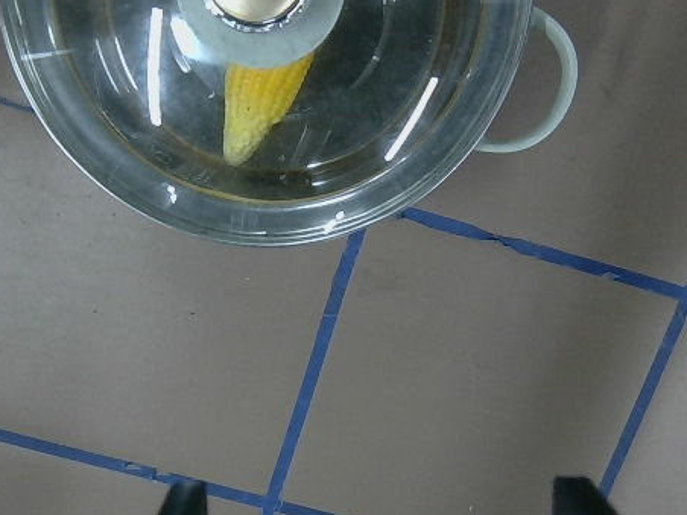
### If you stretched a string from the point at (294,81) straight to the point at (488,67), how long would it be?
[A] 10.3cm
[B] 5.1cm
A

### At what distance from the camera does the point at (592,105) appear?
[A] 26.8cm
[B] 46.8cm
B

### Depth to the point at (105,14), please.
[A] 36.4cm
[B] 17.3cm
A

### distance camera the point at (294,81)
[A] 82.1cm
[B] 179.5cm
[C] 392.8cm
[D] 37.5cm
D

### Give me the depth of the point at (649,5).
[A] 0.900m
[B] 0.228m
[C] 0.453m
C

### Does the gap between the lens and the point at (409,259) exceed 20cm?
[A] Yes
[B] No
A

